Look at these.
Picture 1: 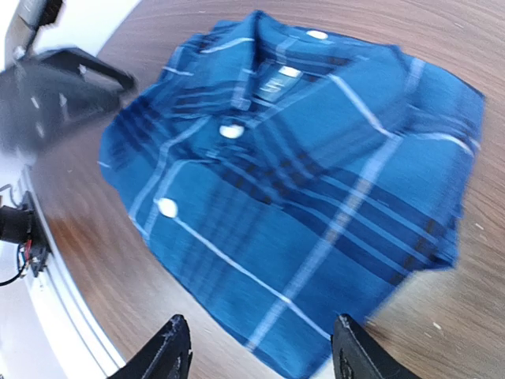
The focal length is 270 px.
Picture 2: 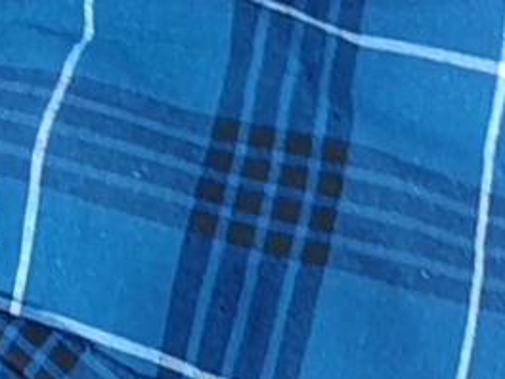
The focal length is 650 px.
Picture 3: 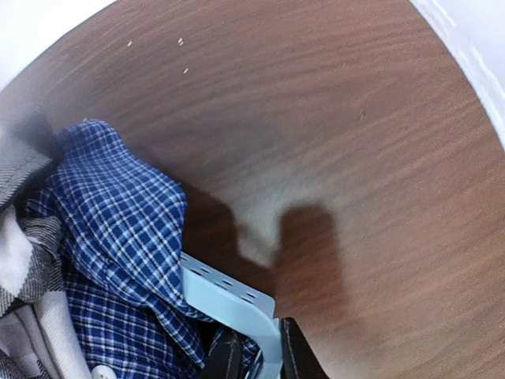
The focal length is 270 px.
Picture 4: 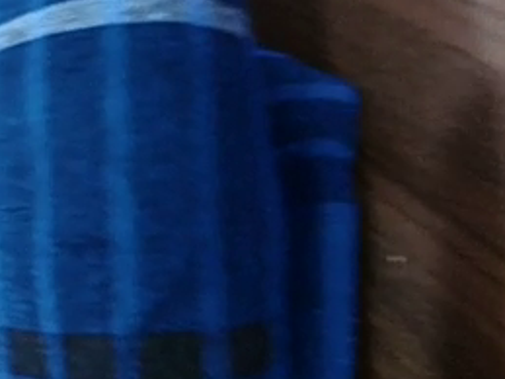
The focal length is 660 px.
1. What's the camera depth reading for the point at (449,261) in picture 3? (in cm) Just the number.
14.4
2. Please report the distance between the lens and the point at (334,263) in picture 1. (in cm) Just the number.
13.5
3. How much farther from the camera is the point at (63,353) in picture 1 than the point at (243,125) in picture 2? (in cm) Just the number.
8.0
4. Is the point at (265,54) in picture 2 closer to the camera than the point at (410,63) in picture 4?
No.
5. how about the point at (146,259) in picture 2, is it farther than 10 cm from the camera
Yes.
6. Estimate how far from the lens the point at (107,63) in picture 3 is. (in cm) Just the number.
21.2
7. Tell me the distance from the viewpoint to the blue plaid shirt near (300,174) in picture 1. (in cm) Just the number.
14.9
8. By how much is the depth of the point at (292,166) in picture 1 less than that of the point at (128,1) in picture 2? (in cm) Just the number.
2.9
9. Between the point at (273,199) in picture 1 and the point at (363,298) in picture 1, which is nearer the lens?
point at (363,298) in picture 1
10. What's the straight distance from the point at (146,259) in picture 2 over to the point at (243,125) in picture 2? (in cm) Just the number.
4.4
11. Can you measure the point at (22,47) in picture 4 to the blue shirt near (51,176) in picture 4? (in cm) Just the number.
1.7
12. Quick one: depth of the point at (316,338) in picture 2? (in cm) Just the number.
16.5
